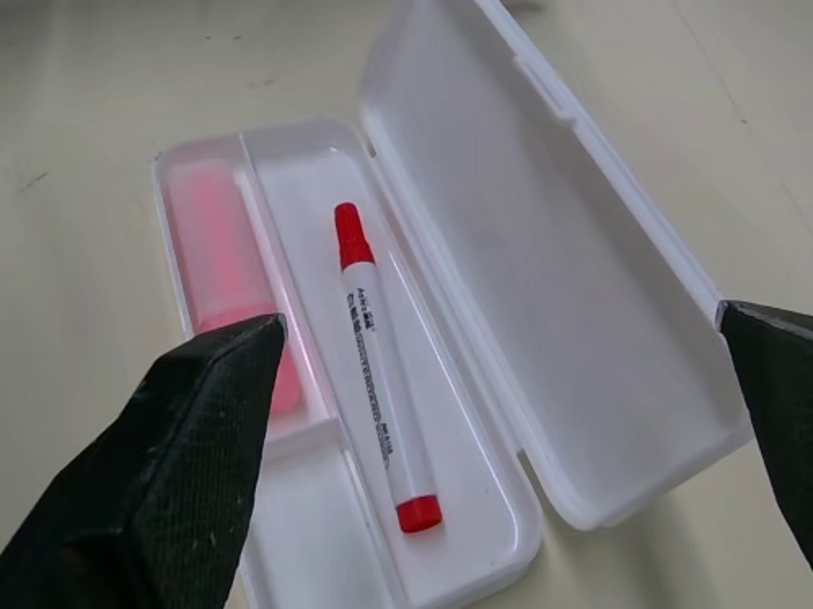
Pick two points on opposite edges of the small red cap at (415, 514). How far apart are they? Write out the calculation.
Actual span ≈ 1.2 cm
Edge pixels: (400, 519), (439, 509)
Apparent span = √((439 − 400)² + (519 − 509)²) = 40 px
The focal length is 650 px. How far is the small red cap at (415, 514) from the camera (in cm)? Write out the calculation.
Distance = focal length × actual span ÷ apparent span = 650 × 1.2 ÷ 40 = 19.5 cm
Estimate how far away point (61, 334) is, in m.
0.219
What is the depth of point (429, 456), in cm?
21.0
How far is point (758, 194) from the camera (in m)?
0.314
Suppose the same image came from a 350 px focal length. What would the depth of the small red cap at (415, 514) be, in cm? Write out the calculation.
Distance = focal length × actual span ÷ apparent span = 350 × 1.2 ÷ 40 = 10.5 cm
